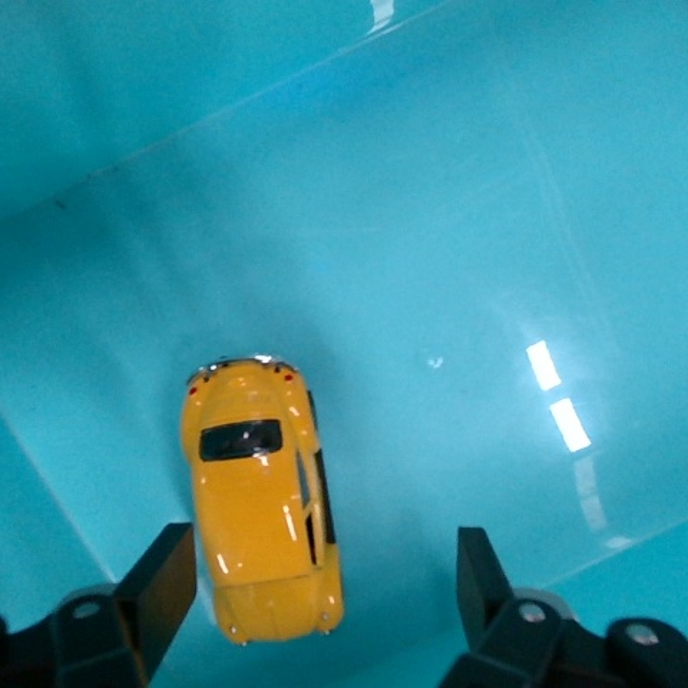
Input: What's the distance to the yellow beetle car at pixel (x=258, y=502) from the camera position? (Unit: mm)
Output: About 174 millimetres.
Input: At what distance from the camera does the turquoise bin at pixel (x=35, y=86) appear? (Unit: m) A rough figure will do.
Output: About 0.13 metres.
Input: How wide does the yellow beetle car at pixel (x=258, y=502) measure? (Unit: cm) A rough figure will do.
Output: About 4 centimetres.
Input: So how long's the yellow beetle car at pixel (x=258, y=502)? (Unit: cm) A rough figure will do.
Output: About 10 centimetres.
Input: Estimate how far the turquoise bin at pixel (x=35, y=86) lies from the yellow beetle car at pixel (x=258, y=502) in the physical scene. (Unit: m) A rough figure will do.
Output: About 0.13 metres.
